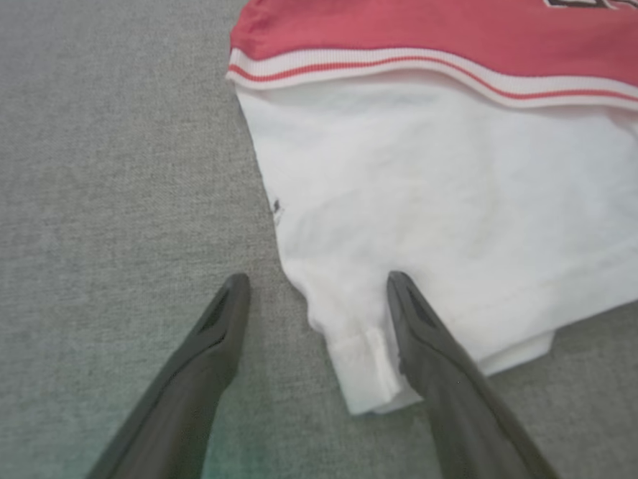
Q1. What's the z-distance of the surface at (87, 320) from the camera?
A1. About 9.8 centimetres

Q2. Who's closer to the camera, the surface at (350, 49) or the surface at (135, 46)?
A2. The surface at (350, 49)

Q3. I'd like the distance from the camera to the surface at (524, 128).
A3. About 12.5 centimetres

